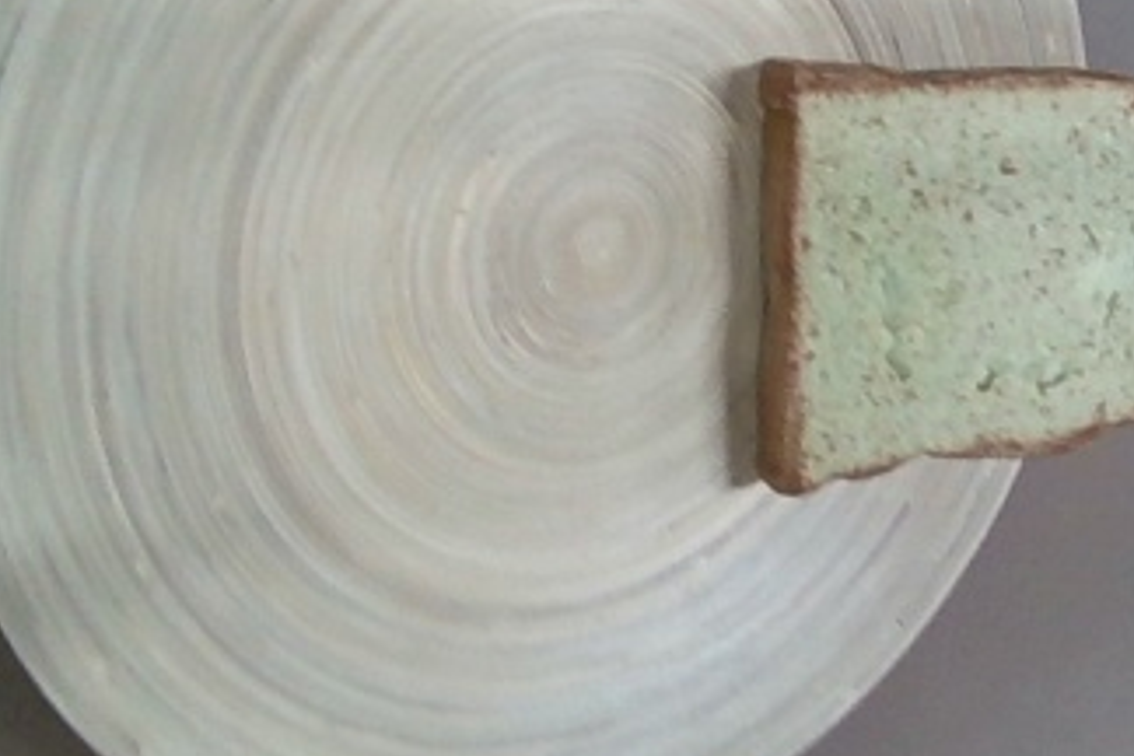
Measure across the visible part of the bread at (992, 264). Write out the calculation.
Actual size ≈ 11.0 cm
Edge pixels: (991, 455), (994, 70)
Size in the image = √((994 − 991)² + (455 − 70)²) = 385 px
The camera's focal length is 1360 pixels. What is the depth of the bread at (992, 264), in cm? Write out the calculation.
Distance from the camera = focal length × actual size / size in the image = 1360 × 11.0 / 385 = 38.9 cm
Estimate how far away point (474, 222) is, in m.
0.317
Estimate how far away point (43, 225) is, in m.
0.238
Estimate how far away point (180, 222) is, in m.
0.264
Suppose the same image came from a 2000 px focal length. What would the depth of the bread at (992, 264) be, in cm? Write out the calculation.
Distance from the camera = focal length × actual size / size in the image = 2000 × 11.0 / 385 = 57.1 cm
